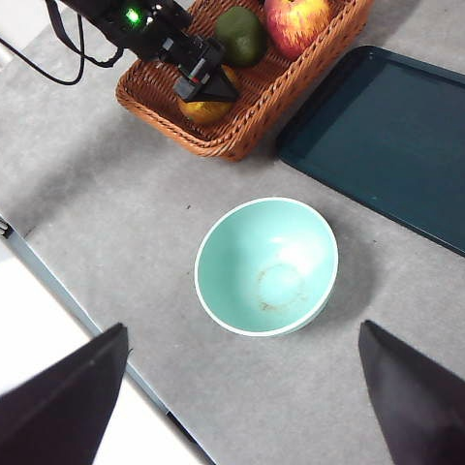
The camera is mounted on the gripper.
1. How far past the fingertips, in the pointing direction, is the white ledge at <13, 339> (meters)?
0.289 meters
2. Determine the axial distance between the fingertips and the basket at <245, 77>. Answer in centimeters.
44.2 centimeters
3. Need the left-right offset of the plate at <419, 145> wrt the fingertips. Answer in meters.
0.164 meters right
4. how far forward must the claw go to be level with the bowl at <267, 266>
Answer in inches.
10.4 inches
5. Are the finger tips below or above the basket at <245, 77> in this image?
below
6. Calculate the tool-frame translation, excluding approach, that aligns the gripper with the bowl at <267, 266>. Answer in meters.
0.023 meters right; 0.107 meters down
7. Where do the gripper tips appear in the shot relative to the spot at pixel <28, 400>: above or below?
above
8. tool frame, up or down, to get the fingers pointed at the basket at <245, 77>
up
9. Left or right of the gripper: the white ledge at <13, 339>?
left
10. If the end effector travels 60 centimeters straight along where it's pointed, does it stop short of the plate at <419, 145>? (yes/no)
no
